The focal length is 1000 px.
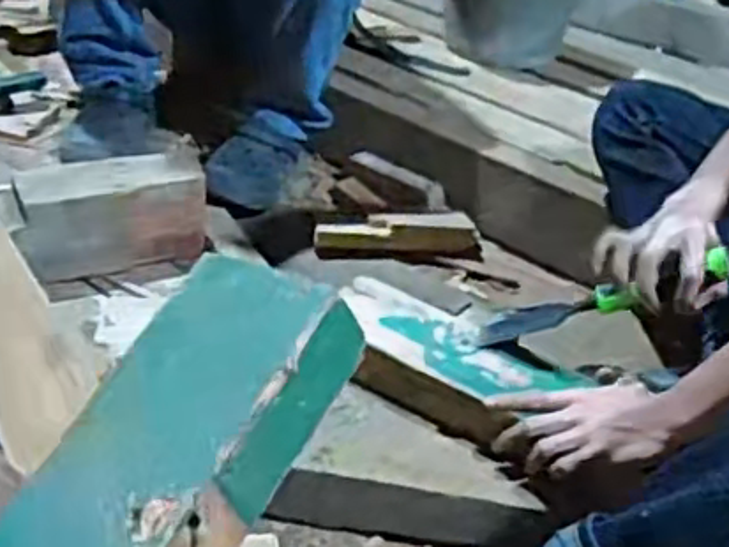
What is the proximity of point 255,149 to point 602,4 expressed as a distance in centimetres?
96.5

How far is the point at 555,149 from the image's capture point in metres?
1.39

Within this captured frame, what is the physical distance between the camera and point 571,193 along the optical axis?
4.281ft

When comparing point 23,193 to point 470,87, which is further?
point 470,87

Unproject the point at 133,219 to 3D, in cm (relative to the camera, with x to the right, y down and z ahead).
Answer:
(-27.9, -6.5, 120.5)

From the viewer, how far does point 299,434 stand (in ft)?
1.81

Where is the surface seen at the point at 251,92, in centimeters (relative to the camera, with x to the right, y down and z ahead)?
(-16.5, -26.4, 145.8)

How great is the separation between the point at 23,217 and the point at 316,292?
72.5 cm

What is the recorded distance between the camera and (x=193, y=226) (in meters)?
1.24

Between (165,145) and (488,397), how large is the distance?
78.2 centimetres

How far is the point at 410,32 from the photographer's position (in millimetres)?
1672

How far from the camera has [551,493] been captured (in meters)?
0.92

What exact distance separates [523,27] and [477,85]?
157mm

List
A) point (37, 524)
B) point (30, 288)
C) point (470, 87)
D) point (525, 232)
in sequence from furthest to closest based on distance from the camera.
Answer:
point (470, 87) → point (525, 232) → point (30, 288) → point (37, 524)

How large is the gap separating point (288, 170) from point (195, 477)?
98.1 cm

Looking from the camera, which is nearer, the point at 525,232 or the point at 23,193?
the point at 23,193

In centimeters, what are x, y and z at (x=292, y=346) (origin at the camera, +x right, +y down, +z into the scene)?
(-3.8, 3.9, 52.8)

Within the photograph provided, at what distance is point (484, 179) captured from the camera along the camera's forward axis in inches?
53.43

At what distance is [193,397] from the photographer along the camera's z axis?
1.702 feet

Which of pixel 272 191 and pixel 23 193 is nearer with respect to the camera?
pixel 23 193

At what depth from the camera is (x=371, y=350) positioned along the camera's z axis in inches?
39.26

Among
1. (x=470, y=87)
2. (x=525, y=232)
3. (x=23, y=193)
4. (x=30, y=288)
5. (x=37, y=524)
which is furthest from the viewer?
(x=470, y=87)

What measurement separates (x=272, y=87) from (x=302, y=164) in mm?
120
